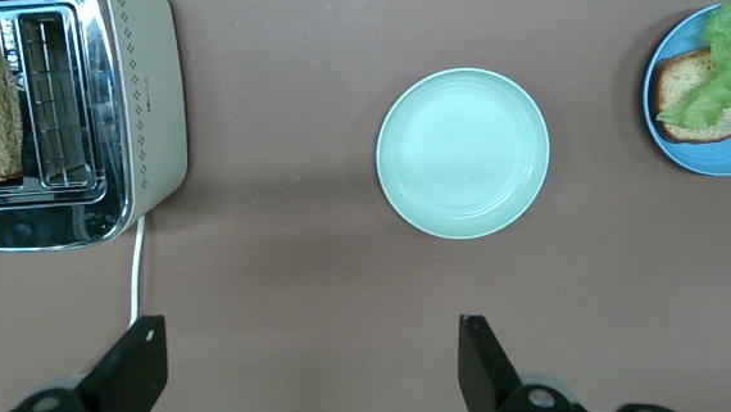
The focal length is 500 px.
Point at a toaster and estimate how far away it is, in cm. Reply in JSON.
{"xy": [82, 32], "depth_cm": 38.6}
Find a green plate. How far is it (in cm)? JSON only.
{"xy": [462, 157], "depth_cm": 58.5}
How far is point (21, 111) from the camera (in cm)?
40.1
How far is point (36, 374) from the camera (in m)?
0.620
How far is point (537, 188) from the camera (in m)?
0.576
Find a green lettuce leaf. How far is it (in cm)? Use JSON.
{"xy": [727, 90], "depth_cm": 54.6}
